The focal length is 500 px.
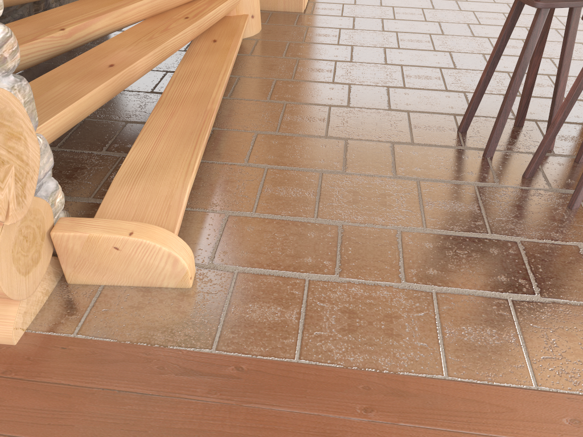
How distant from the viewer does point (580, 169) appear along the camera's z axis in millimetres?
2831

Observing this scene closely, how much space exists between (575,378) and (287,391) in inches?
39.4

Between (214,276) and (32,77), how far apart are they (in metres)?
2.52

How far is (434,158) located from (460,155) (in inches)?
6.6

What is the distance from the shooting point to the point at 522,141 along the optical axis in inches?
121

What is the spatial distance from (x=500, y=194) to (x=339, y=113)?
3.87 feet

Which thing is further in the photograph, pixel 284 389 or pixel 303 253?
pixel 303 253

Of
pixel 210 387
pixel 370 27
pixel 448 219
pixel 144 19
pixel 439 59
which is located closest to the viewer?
pixel 210 387

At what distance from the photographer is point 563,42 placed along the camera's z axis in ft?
8.63

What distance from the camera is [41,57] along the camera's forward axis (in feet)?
8.98

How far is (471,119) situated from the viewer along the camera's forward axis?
10.1 feet

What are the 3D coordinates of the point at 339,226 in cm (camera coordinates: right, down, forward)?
(23, 4, 238)

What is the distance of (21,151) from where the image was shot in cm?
161

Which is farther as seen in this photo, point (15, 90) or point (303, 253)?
point (303, 253)

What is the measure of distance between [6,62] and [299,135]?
1724 mm

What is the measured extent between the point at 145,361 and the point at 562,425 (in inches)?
54.8

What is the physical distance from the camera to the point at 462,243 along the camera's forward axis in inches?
90.6

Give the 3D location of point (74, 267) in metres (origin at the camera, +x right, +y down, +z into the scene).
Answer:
(-0.85, 0.19, 1.99)

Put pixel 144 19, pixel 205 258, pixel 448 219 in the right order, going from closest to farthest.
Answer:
pixel 205 258 < pixel 448 219 < pixel 144 19

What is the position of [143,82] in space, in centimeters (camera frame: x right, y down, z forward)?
(-106, -97, 362)

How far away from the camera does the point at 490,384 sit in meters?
1.72

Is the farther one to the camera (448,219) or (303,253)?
(448,219)

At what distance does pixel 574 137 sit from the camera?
3.12 metres
